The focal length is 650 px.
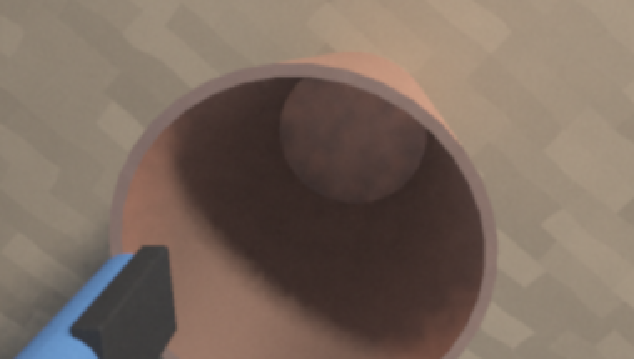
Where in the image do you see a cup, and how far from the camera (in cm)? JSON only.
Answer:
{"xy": [312, 236], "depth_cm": 24.1}

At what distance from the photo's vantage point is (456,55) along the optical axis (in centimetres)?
24.4

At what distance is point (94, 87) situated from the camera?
0.272 metres

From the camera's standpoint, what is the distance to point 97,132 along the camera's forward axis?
27.8 centimetres

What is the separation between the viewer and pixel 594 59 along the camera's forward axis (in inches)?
9.26

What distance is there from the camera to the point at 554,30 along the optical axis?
0.769 ft

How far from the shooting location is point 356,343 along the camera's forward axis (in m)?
0.190
